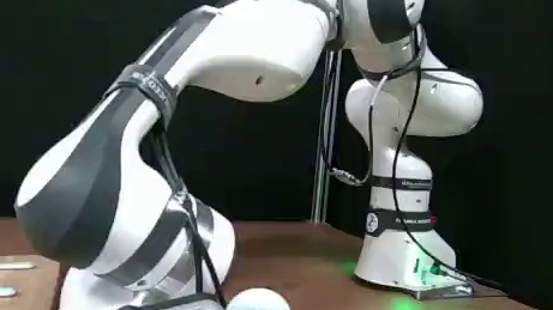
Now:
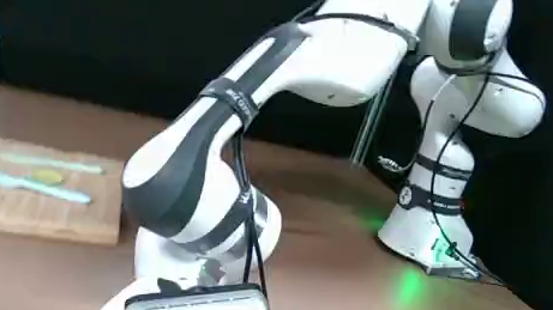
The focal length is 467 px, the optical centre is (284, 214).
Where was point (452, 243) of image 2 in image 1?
[436, 259]
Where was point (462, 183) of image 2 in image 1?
[426, 194]
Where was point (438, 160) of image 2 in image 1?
[394, 175]
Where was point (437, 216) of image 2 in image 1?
[411, 233]
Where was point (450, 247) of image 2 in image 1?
[434, 264]
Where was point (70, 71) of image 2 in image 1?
[0, 185]
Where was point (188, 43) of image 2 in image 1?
hidden
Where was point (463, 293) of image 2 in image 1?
out of view
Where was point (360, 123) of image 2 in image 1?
[312, 183]
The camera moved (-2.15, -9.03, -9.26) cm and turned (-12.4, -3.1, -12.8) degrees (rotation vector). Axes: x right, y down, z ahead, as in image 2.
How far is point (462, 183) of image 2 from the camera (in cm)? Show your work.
Match in image 1: (426, 194)
Lens distortion: small
With the camera's turn undone = (426, 194) rotated by (12.4, 3.1, 12.8) degrees = (471, 127)
Disparity in y = 127 - 183 = -56 px
Pixels from centre = 127 - 214 = -87 px
Depth = (focal length · move down - pixels from centre · move ahead) / disparity = (467 · (-9.03) - (-87) · (-9.26)) / (-56) = (-4217.01 - 805.62) / (-56) = -5022.63 / (-56) = 89.7 cm
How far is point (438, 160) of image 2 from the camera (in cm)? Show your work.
Match in image 1: (394, 175)
Lens distortion: small
With the camera's turn undone = (394, 175) rotated by (12.4, 3.1, 12.8) degrees = (443, 99)
Disparity in y = 99 - 160 = -61 px
Pixels from centre = 99 - 214 = -115 px
Depth = (focal length · move down - pixels from centre · move ahead) / disparity = (467 · (-9.03) - (-115) · (-9.26)) / (-61) = (-4217.01 - 1064.9) / (-61) = -5281.91 / (-61) = 86.6 cm
